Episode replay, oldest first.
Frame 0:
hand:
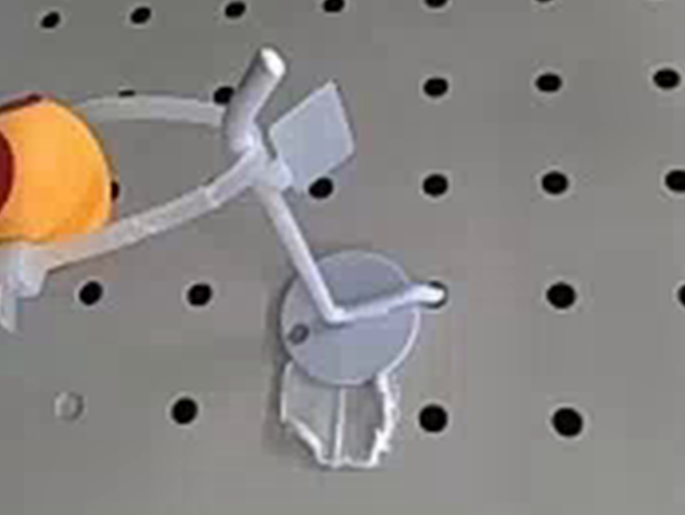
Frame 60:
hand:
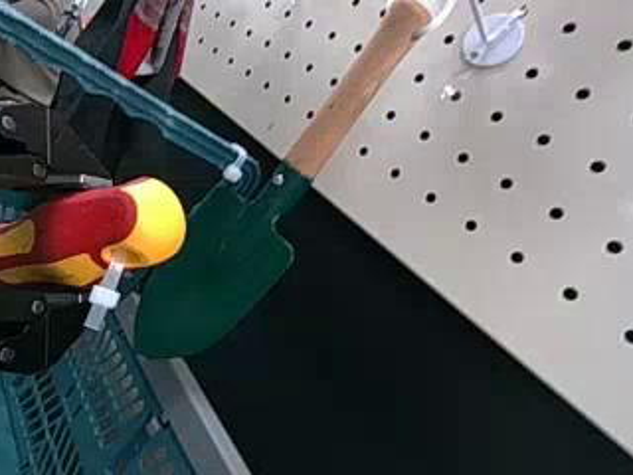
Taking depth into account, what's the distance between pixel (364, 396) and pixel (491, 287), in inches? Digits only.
3.9

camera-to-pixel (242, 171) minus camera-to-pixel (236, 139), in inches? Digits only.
-5.8

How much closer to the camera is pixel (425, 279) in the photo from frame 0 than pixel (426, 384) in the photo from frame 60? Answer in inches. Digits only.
1.5

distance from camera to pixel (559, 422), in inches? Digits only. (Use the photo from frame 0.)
7.7

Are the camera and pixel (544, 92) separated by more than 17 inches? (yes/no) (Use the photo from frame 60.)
No

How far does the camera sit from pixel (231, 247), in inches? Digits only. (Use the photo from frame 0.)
8.6

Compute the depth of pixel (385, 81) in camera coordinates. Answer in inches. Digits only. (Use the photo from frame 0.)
9.1

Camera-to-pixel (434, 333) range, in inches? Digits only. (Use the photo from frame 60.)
9.9

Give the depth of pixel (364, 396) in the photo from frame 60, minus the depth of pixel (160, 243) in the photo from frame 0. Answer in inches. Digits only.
1.6

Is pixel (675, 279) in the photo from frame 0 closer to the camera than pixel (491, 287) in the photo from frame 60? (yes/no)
Yes

